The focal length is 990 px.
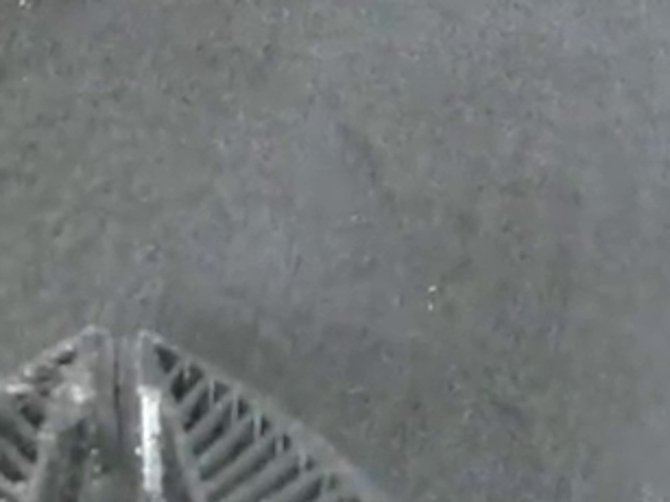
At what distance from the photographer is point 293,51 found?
18.2 cm

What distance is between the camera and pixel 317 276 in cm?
17.6

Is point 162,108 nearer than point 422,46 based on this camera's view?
Yes

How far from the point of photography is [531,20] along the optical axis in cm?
20.6

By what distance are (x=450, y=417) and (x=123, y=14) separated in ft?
0.303

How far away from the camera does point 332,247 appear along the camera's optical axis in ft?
0.586

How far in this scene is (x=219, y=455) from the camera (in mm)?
112

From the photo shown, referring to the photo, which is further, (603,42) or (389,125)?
(603,42)

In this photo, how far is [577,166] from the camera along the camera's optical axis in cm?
20.5

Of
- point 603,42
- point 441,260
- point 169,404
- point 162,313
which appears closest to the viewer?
point 169,404

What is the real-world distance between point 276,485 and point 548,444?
3.74 inches

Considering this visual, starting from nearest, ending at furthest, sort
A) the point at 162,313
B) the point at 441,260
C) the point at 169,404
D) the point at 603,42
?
the point at 169,404
the point at 162,313
the point at 441,260
the point at 603,42

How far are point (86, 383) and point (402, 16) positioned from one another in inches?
4.12

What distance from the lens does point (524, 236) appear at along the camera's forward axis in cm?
19.7

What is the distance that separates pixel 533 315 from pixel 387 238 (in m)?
0.033

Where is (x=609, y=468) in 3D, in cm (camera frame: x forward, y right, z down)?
(19.5, 5.1, 4.0)

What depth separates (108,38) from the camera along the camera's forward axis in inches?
6.58

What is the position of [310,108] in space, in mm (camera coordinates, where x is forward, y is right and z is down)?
(182, -4, -26)

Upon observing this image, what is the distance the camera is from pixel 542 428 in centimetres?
19.1

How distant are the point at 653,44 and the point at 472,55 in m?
0.045

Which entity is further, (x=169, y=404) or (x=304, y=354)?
(x=304, y=354)

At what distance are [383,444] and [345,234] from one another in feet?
0.123

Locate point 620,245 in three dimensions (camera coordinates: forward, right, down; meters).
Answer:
(0.206, 0.056, -0.001)
